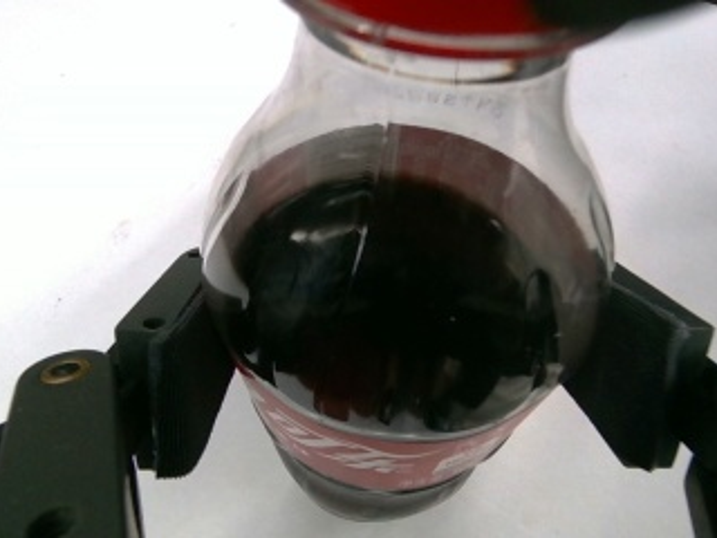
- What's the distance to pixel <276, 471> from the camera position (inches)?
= 6.9
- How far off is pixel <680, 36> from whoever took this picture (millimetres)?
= 334
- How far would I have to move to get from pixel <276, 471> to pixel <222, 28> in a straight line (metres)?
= 0.268
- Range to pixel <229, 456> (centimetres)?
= 17.8
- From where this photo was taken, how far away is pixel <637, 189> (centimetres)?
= 26.0
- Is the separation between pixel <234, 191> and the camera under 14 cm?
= yes
